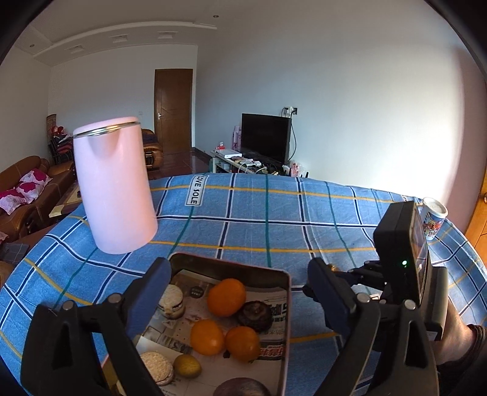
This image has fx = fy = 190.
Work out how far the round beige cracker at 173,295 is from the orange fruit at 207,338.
Measured in 3D, the distance from the round beige cracker at 173,295 to the orange fruit at 207,338 is 6.3 cm.
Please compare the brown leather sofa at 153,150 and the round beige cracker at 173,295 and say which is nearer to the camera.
Out of the brown leather sofa at 153,150 and the round beige cracker at 173,295, closest to the camera is the round beige cracker.
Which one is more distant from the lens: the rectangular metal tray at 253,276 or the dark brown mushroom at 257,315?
Of the rectangular metal tray at 253,276 and the dark brown mushroom at 257,315, the more distant from the viewpoint is the rectangular metal tray.
